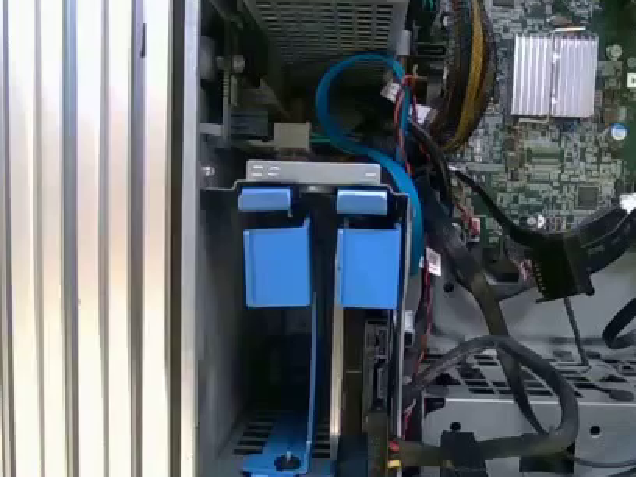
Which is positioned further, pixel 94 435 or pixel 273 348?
pixel 94 435

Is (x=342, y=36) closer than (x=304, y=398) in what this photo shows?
Yes

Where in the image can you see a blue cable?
(323, 100)

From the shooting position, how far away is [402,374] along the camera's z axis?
22.9 centimetres

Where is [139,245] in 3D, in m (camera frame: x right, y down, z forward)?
(-0.105, 0.005, 0.371)

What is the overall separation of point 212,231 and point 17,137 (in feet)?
0.716

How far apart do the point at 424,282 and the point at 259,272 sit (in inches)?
4.13

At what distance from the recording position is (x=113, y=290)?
373mm

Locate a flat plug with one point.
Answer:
(566, 262)

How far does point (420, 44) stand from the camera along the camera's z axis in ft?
1.077

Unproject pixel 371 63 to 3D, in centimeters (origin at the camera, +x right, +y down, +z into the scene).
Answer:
(2.3, -7.3, 25.9)

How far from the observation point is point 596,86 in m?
0.325

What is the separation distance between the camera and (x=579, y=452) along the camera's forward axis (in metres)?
0.255

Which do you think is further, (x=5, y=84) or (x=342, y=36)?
(x=5, y=84)

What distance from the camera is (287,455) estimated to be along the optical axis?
9.53 inches

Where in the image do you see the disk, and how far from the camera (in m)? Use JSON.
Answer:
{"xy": [371, 356], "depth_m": 0.210}

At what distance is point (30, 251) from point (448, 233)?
0.852ft

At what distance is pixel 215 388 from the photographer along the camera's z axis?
0.797 feet

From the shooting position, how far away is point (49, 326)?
37.7cm

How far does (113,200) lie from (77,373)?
107 mm
